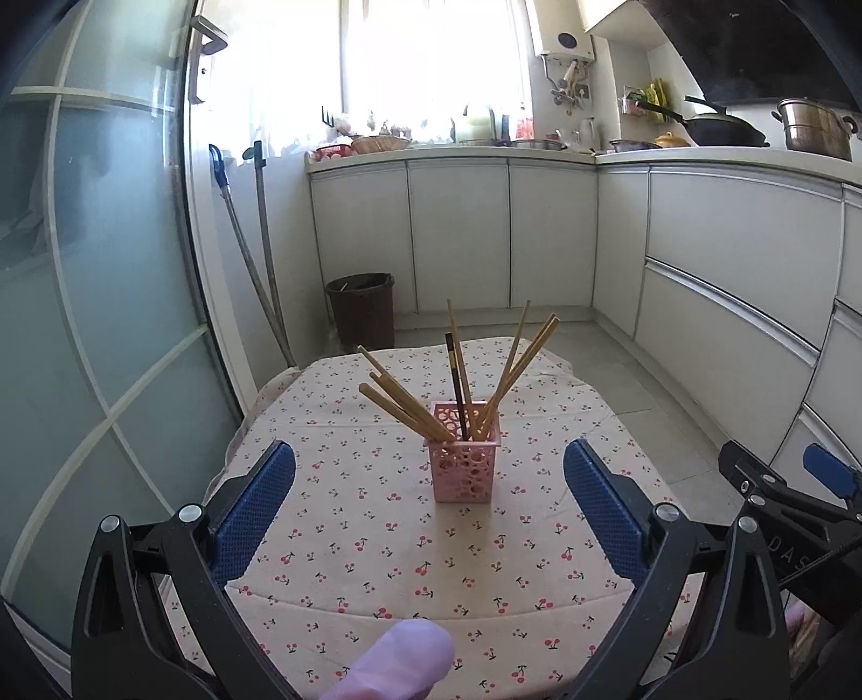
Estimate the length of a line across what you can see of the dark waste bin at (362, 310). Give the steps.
True size: about 22.5 cm
Edges: (332, 311), (393, 311)
Apparent size = 393 - 332 = 61 px
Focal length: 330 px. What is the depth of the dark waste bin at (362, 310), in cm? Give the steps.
Distance = focal length * true size / apparent size = 330 * 22.5 / 61 = 121.7 cm
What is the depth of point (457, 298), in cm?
142.9
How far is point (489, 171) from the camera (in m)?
1.179
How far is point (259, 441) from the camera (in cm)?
48.0
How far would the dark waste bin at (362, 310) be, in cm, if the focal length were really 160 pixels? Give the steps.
Distance = focal length * true size / apparent size = 160 * 22.5 / 61 = 59.0 cm
